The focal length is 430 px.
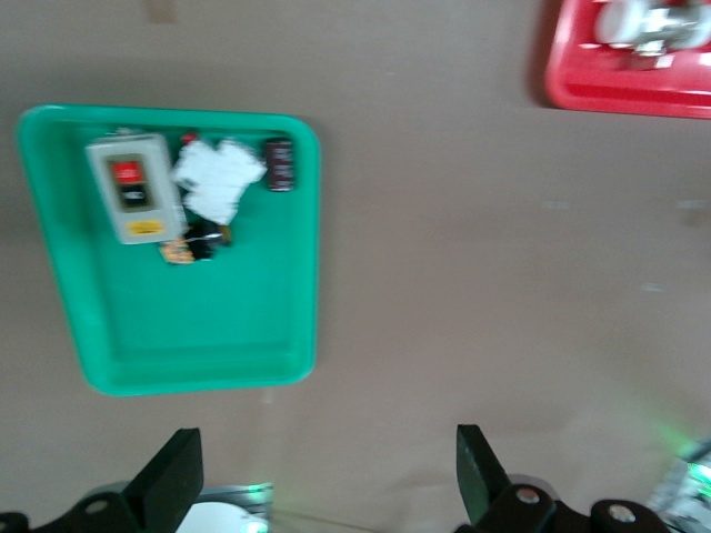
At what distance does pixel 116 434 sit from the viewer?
580 mm

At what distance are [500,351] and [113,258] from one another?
52.7 cm

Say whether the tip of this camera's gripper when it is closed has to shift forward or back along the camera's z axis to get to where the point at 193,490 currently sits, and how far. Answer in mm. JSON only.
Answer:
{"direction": "back", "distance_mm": 21}

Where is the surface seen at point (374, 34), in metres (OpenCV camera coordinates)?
(0.015, -0.228, 0.413)

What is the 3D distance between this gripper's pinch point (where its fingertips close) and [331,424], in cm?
51.4

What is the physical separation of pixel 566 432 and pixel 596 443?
0.088 m

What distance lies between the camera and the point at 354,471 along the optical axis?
0.709m

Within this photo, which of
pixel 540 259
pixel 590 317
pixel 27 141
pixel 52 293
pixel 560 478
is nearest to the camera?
pixel 27 141

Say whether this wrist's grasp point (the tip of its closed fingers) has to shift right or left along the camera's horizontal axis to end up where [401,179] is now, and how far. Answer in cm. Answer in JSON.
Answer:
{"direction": "right", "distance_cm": 5.8}

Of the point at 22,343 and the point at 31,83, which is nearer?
the point at 31,83

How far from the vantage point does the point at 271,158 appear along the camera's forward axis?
1.393 feet

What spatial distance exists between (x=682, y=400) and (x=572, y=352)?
0.306m

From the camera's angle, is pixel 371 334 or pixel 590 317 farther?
pixel 590 317

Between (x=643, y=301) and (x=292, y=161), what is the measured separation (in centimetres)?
56.8

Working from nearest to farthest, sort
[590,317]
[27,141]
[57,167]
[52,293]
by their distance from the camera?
[27,141] → [57,167] → [52,293] → [590,317]

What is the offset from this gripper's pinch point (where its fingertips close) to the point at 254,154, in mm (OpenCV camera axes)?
(-94, -179, 268)

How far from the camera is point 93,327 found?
1.574 ft

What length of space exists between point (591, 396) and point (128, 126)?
2.574ft

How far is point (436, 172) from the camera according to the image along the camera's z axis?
0.491 meters

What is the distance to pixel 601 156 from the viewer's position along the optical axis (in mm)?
520

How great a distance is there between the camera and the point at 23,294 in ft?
1.532

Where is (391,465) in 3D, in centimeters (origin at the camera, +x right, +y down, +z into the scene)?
(5.5, 32.7, 72.0)

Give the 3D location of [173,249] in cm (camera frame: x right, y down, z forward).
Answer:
(-19.2, -2.3, 44.5)

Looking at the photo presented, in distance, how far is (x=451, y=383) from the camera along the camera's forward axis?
0.655 metres

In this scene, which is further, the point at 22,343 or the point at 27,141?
the point at 22,343

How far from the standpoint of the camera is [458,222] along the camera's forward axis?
1.728 ft

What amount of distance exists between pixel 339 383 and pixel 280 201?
28.2 cm
